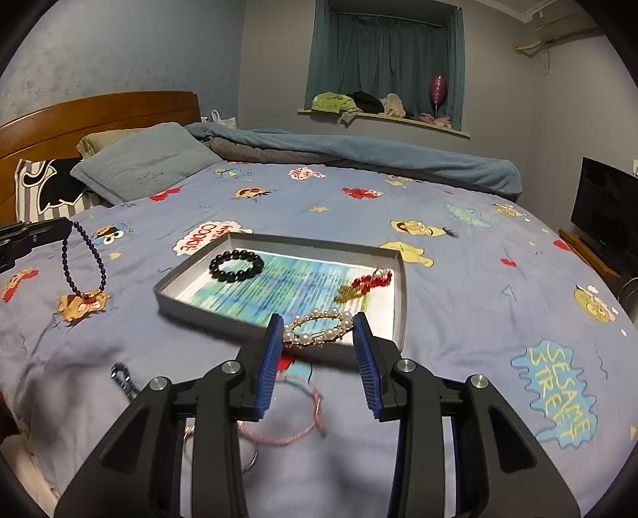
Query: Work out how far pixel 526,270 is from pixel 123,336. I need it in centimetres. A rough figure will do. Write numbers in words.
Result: Sixty-eight centimetres.
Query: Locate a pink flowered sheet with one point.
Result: Pink flowered sheet not found.
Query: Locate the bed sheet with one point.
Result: 459,319
